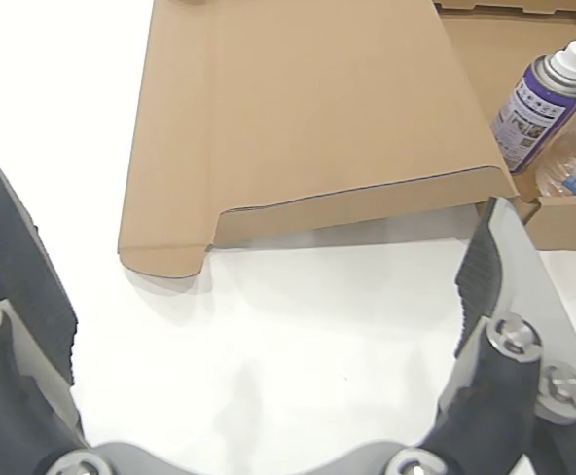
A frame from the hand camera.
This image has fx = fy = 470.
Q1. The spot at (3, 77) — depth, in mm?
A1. 390 mm.

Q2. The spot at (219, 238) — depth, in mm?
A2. 307 mm.

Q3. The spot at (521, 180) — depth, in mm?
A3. 396 mm.

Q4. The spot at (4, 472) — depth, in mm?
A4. 68 mm.

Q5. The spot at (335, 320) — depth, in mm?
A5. 322 mm.

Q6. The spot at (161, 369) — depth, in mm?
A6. 293 mm.

